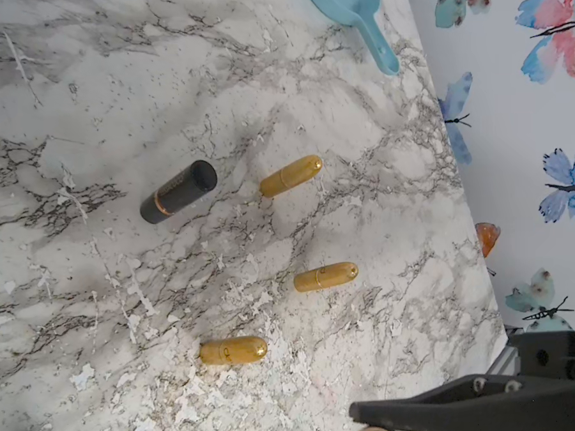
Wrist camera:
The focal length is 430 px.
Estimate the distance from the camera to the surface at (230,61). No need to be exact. ~438 mm
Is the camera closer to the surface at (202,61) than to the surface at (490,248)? yes
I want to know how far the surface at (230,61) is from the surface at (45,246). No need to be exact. ~237 mm
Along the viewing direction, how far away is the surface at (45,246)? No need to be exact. ~291 mm
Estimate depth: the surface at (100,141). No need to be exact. ~333 mm
